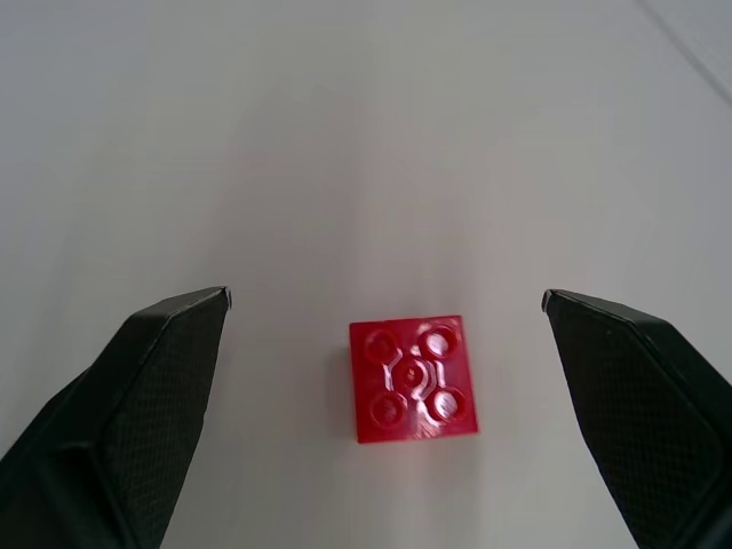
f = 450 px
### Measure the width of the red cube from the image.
31 millimetres.

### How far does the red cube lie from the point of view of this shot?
118 millimetres.

